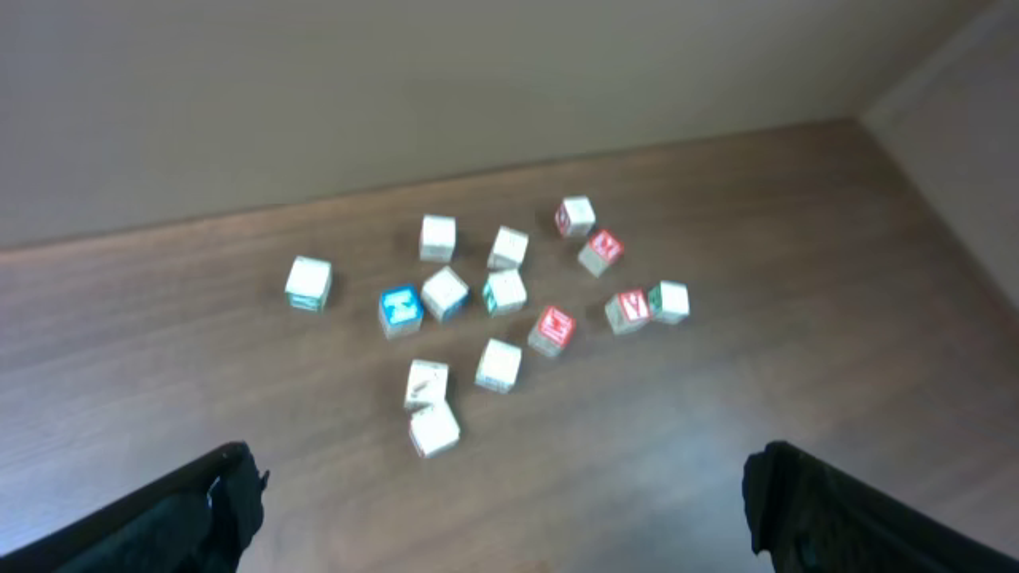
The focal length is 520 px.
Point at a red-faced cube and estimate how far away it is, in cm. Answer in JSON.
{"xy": [628, 311], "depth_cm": 50.7}
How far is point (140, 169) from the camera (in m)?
0.392
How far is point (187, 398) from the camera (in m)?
0.399
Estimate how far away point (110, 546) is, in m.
0.061
